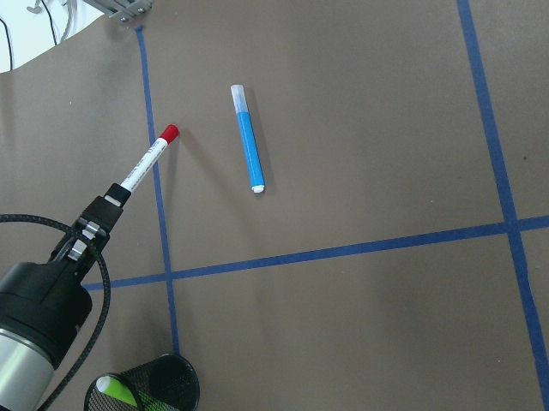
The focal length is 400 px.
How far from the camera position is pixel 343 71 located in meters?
0.425

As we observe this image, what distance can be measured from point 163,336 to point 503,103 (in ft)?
1.529

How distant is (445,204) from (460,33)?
0.163 metres

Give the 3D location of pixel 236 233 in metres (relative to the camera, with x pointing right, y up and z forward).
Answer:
(-0.046, -0.035, 0.474)

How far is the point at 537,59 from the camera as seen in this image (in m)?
0.344

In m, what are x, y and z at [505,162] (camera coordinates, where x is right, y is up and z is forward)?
(0.205, 0.037, 0.351)

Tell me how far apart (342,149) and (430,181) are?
0.309ft

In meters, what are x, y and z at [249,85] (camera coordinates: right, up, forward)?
(-0.031, 0.144, 0.477)

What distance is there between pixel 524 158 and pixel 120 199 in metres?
0.380

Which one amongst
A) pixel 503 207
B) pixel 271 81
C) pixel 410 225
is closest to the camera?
pixel 503 207

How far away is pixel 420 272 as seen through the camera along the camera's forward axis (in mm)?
378

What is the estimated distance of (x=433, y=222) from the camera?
37.6 cm

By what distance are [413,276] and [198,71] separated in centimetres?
36.1

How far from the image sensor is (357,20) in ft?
1.383

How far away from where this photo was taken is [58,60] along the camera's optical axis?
25.43 inches

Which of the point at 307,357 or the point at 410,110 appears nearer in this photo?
the point at 410,110

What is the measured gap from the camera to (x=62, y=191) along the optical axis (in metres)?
0.623

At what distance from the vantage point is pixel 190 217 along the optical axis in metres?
0.506

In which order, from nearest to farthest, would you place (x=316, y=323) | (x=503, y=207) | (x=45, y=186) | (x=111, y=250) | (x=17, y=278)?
(x=17, y=278), (x=503, y=207), (x=316, y=323), (x=111, y=250), (x=45, y=186)

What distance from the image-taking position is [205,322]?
48.6cm

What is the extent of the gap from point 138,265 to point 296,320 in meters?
0.240

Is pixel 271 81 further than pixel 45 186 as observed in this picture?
No
